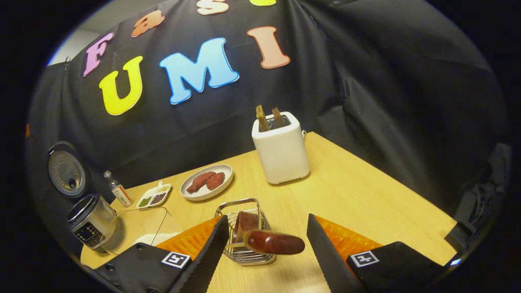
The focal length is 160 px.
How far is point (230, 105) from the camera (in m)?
0.721
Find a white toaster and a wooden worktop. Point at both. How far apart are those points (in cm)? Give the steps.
White toaster: at (281, 149), depth ≈ 37.2 cm
Wooden worktop: at (358, 192), depth ≈ 29.6 cm
Difference in the image plane ≈ 19.0 cm
Depth difference = 37.2 - 29.6 = 7.6 cm
Distance = √(difference in the image plane² + depth difference²) = √(19.0² + 7.6²) = 20.5 cm
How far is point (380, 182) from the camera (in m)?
0.294
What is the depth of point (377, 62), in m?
0.504
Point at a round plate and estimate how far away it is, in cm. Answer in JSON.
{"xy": [207, 182], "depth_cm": 51.8}
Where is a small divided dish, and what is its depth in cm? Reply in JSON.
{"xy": [154, 196], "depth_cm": 51.0}
